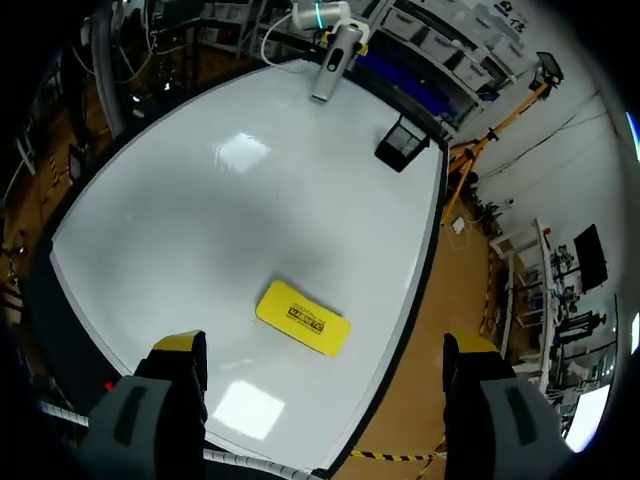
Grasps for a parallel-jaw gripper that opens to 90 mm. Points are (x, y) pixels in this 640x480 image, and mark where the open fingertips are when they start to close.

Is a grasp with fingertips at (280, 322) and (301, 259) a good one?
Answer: No

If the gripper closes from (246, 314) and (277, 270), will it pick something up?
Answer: No

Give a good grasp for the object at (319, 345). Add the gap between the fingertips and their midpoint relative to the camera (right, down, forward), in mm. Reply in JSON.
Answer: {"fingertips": [[287, 345], [315, 296]], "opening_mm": 72, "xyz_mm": [-29, 93, 246]}

